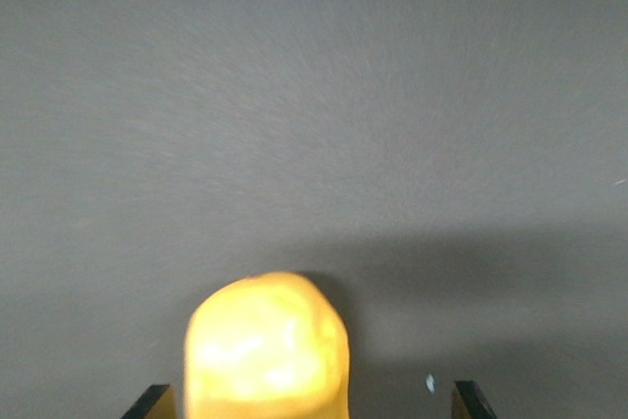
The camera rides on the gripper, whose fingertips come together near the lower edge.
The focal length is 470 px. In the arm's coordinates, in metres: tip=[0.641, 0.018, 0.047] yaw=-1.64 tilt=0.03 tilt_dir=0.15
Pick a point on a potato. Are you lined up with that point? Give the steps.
Potato: pixel (268, 390)
Spot straight below the gripper: (315, 413)
Error right in the picture ≈ -0.015 m
Error up in the picture ≈ 0.012 m
Picture right, in the arm's axes = (cos(yaw), sin(yaw)) = (cos(-1.64), sin(-1.64)) = (-0.069, -0.998)
Picture up, in the arm's axes = (-sin(yaw), cos(yaw)) = (0.998, -0.069)
Move = error right × picture right + error up × picture up = -0.015 × (-0.069, -0.998) + 0.012 × (0.998, -0.069) = (0.013, 0.014) m
Target = tip + move = (0.641, 0.018) + (0.013, 0.014) = (0.654, 0.032) m
Length of the move = √(0.013² + 0.014²) = 0.019 m
Lined up (within 0.02 m)? 0.019 < 0.02, so yes
